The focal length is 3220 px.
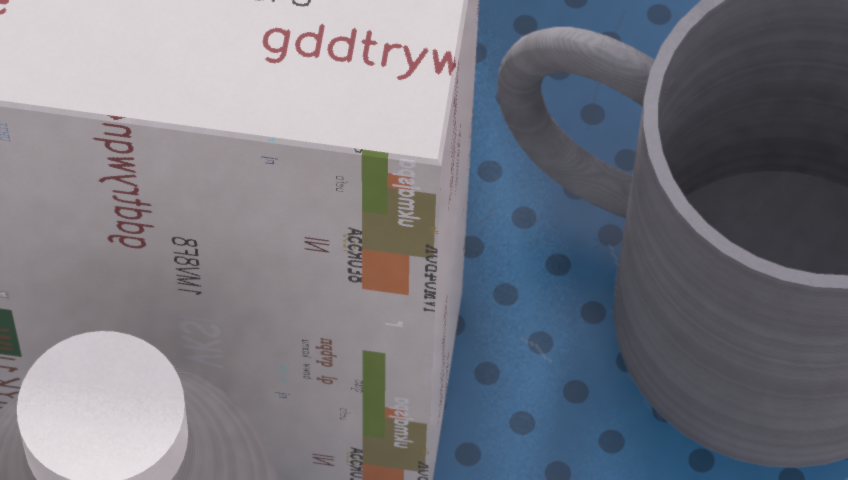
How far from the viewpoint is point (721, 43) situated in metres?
0.702

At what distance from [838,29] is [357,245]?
14.9cm

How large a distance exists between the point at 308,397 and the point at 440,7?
0.116 m

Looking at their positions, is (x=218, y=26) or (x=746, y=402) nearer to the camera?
(x=218, y=26)

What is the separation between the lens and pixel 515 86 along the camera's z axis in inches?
28.12

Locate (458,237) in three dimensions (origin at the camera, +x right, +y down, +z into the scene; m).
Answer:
(0.007, -0.001, 0.693)

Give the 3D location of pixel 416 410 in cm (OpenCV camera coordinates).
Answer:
(-0.2, 3.6, 67.4)

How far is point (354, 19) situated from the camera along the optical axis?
0.592m

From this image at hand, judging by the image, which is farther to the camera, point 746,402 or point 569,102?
point 569,102

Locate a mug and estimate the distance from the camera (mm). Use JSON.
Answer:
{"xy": [750, 179], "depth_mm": 764}

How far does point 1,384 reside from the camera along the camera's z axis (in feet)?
2.274

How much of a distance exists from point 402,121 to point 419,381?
3.70 inches

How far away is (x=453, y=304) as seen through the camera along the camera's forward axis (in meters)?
0.714

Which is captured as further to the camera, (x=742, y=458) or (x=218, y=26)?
(x=742, y=458)

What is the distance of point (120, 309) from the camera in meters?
0.651

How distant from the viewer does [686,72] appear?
0.700 m

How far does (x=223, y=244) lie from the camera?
0.619 m
